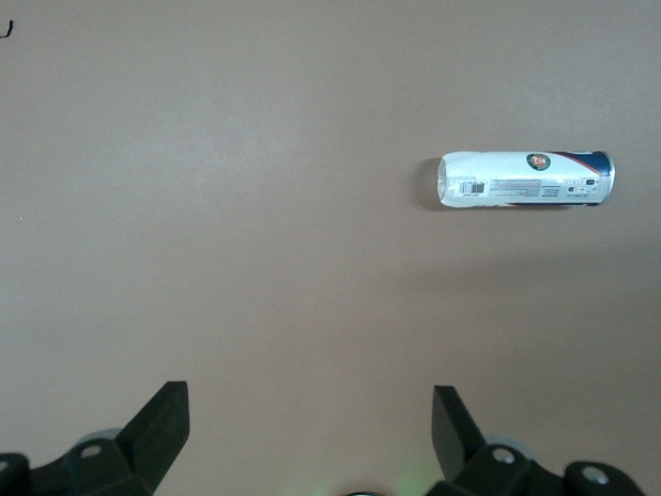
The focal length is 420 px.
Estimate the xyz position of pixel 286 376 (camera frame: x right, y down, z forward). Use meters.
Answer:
(-0.072, 0.209, 0.670)

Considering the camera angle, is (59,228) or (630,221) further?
(59,228)

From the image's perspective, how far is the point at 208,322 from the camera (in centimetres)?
66.1

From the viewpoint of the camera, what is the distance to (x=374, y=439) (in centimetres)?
68.1

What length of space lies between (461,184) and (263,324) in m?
0.364

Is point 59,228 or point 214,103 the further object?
point 59,228

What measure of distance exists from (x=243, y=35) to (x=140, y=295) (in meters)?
0.422

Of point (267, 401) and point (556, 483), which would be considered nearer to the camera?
point (556, 483)

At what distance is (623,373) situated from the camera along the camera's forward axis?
25.13 inches

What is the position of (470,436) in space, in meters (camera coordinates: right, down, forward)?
(0.039, 0.053, 0.114)

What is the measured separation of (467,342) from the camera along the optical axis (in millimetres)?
644

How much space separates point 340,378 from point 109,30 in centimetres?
62.1

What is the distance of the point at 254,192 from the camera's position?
0.622m

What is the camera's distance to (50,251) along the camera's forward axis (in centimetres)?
65.5

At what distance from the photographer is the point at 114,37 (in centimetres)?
59.5

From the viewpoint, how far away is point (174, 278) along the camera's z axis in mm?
651

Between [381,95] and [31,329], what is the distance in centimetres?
66.9

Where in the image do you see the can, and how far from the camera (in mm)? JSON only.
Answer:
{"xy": [523, 177], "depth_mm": 525}
